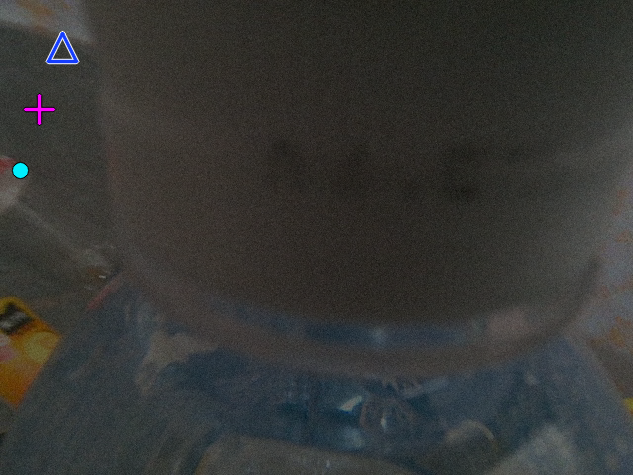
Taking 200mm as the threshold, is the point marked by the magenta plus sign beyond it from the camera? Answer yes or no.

Yes

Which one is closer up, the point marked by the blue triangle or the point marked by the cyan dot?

The point marked by the cyan dot

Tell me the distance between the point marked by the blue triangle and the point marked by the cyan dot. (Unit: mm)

204mm

